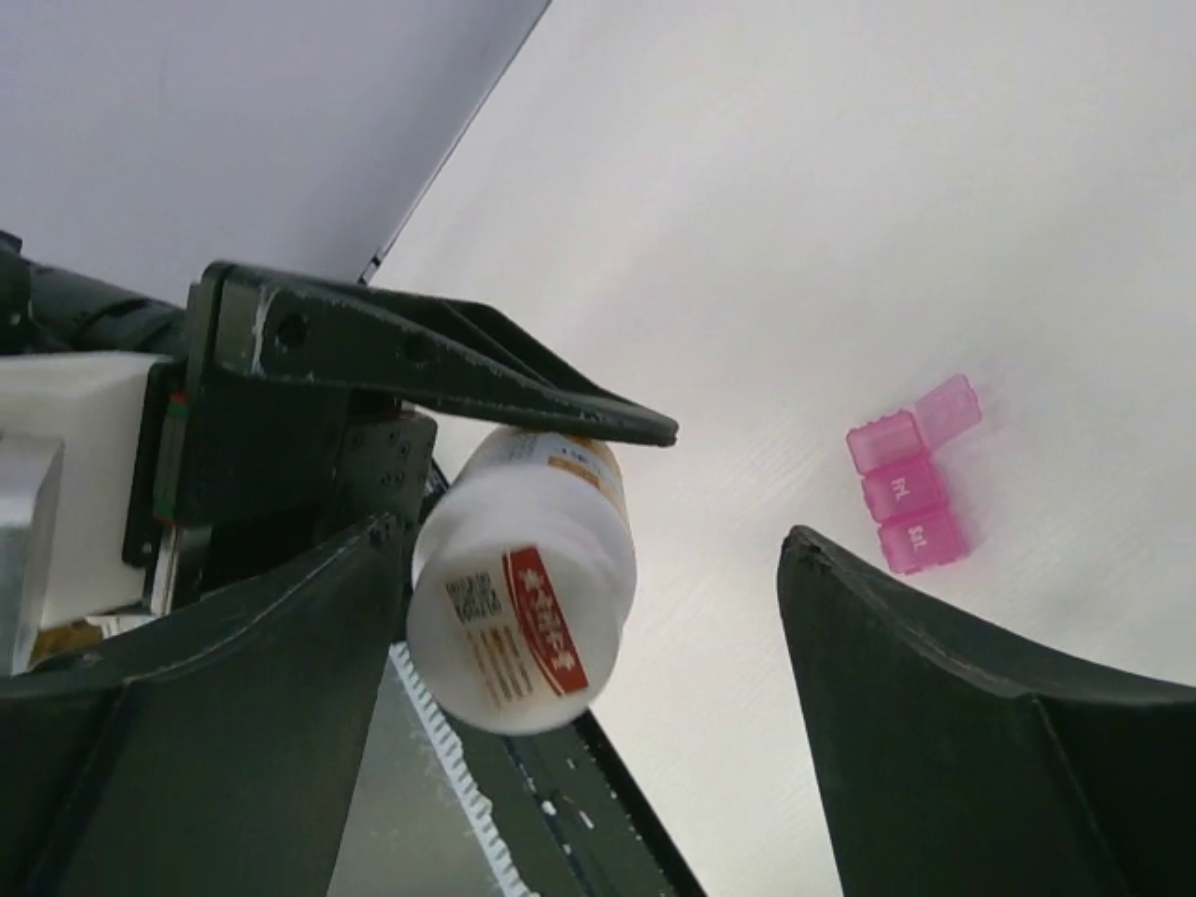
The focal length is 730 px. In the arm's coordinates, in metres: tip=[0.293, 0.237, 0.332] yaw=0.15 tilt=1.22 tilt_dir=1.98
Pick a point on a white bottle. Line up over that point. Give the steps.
White bottle: at (526, 552)
Going straight down, the gripper lands at: (587, 535)
Error right in the image: about -0.001 m
Error up in the image: about -0.005 m
Image right, in the arm's axes = (cos(yaw), sin(yaw)) = (cos(0.15), sin(0.15)) = (0.989, 0.149)
Image up, in the arm's axes = (-sin(yaw), cos(yaw)) = (-0.149, 0.989)
Move = error right * image right + error up * image up = -0.001 * (0.989, 0.149) + (-0.005) * (-0.149, 0.989) = (0.000, -0.005) m
Goal = tip + move = (0.293, 0.237) + (0.000, -0.005) = (0.293, 0.232) m
Length of the move = sqrt(0.000^2 + (-0.005)^2) = 0.005 m
Lined up before moving (within 0.02 m)? 0.005 < 0.02, so yes
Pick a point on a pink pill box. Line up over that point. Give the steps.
Pink pill box: at (907, 496)
Going straight down, the gripper lands at: (587, 535)
Error right in the image: about 0.000 m
Error up in the image: about 0.058 m
Image right, in the arm's axes = (cos(yaw), sin(yaw)) = (cos(0.15), sin(0.15)) = (0.989, 0.149)
Image up, in the arm's axes = (-sin(yaw), cos(yaw)) = (-0.149, 0.989)
Move = error right * image right + error up * image up = 0.000 * (0.989, 0.149) + 0.058 * (-0.149, 0.989) = (-0.009, 0.057) m
Goal = tip + move = (0.293, 0.237) + (-0.009, 0.057) = (0.284, 0.294) m
Length of the move = sqrt((-0.009)^2 + 0.057^2) = 0.058 m
Lined up before moving (within 0.02 m)? 0.058 >= 0.02, so no
